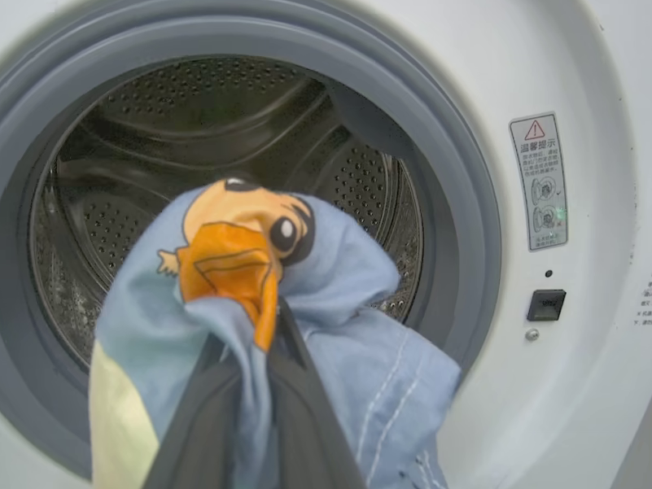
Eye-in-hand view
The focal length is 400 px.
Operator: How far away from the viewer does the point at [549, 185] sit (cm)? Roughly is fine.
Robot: The point at [549, 185] appears at a camera distance of 25 cm.
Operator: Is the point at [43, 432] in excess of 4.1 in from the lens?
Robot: yes
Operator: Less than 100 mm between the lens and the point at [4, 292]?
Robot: no
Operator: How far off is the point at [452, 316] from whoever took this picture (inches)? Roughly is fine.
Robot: From where the picture was taken, the point at [452, 316] is about 11 in away.
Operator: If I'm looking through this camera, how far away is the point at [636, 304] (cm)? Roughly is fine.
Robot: In this image, the depth of the point at [636, 304] is roughly 28 cm.
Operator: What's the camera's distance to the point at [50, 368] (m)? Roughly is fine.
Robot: The distance between the lens and the point at [50, 368] is 0.27 m.
